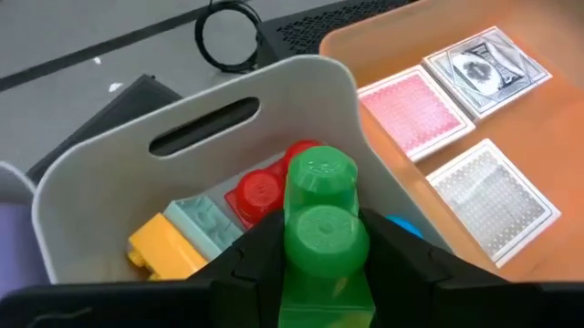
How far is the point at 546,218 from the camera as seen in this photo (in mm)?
180

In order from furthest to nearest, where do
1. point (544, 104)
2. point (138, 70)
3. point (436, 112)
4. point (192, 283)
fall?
point (138, 70) → point (544, 104) → point (436, 112) → point (192, 283)

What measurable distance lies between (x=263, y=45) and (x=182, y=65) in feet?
2.625

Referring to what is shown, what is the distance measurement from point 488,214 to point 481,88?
0.103 m

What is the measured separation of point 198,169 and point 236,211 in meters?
0.030

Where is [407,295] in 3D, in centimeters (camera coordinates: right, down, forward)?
(2.6, 3.0, 6.8)

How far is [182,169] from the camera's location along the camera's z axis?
14.4cm

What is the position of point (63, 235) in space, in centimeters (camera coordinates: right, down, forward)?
(-7.7, 2.3, 9.8)

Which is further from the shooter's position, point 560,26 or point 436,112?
point 560,26

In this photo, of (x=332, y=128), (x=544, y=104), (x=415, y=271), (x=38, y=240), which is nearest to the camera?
(x=415, y=271)

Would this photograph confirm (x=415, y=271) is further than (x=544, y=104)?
No

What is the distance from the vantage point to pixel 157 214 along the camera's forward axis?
0.147m

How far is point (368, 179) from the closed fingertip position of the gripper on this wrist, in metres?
0.053

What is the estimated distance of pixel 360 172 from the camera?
156 millimetres

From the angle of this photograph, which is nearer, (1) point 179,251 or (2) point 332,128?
(1) point 179,251

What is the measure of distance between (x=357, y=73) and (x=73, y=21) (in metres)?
1.680

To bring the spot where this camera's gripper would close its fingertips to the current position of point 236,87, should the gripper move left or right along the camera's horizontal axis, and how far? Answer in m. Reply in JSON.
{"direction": "left", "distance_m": 0.036}

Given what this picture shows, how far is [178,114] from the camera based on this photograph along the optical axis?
12.4 cm

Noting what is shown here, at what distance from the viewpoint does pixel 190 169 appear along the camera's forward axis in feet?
0.485

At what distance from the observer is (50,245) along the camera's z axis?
0.092m

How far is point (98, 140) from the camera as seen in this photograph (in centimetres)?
11.0

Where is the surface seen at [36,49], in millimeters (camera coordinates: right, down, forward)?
(-1108, -506, 1260)

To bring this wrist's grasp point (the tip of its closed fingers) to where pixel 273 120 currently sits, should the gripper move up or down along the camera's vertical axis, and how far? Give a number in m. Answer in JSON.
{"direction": "up", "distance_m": 0.043}

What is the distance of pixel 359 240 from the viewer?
83mm

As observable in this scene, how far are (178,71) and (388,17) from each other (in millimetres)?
1277

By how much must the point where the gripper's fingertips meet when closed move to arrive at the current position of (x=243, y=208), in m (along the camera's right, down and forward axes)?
(-0.036, 0.002, 0.042)

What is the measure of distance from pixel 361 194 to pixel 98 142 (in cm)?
12.5
